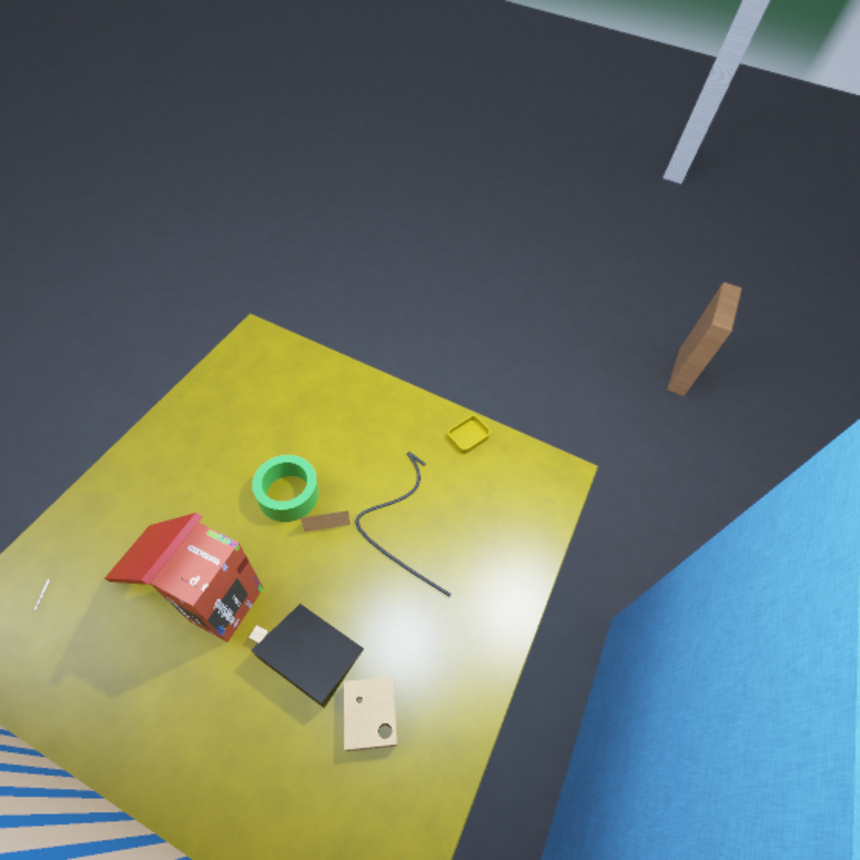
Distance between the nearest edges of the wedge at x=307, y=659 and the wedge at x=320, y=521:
120 millimetres
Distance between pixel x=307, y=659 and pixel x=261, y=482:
297 millimetres
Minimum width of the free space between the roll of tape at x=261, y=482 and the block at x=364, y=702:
279 millimetres
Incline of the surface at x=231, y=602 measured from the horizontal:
90 degrees
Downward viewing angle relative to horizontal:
55 degrees
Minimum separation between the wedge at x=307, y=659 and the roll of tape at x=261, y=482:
142 millimetres
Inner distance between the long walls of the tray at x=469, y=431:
51 millimetres
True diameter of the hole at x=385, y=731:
19 millimetres
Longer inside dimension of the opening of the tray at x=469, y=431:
70 millimetres
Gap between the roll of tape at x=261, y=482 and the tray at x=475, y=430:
260 millimetres
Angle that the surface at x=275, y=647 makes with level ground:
27 degrees
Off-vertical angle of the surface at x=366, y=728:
90 degrees
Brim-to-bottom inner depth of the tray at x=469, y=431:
15 millimetres
